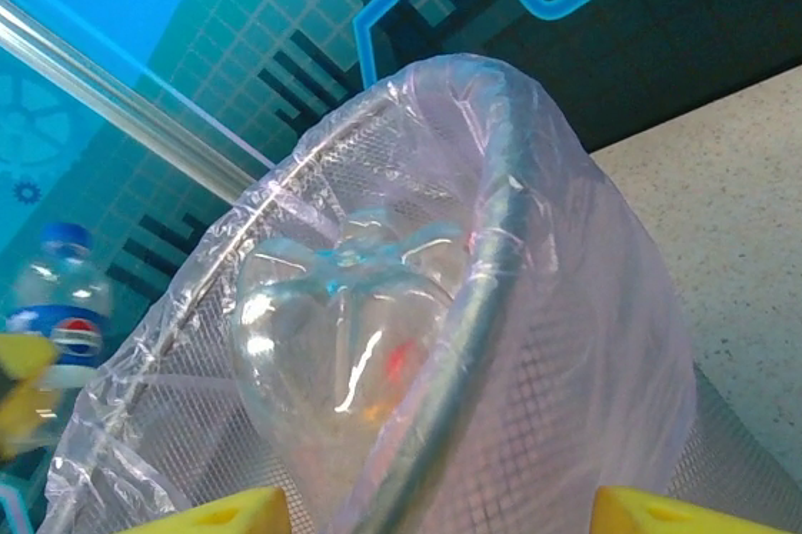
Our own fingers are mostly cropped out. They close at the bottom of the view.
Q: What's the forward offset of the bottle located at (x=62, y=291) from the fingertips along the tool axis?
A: approx. 0.279 m
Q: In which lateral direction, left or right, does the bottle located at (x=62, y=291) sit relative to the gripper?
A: left
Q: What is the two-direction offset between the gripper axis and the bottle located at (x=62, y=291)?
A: left: 0.257 m / down: 0.087 m
